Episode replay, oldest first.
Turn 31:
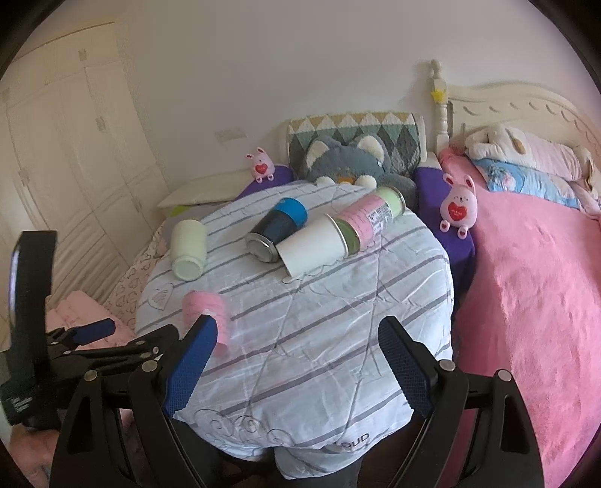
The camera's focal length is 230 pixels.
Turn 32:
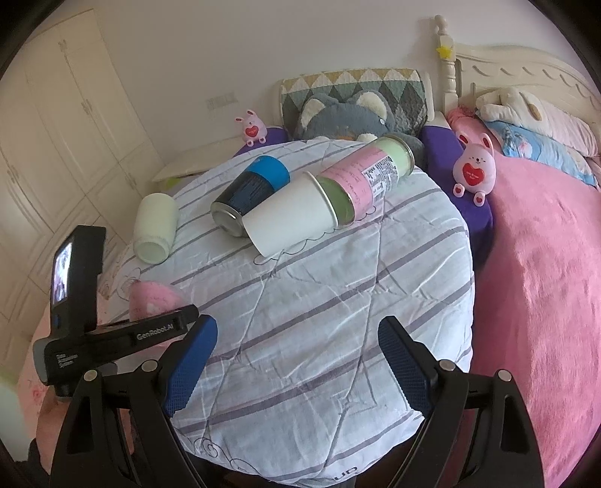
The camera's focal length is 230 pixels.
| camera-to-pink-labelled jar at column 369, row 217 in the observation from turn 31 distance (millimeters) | 326 |
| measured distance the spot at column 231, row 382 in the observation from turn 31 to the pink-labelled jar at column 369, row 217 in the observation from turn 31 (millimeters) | 287 |
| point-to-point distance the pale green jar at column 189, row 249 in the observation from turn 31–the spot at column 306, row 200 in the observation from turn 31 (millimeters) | 276 |
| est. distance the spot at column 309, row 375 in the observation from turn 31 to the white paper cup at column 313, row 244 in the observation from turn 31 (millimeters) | 170 |
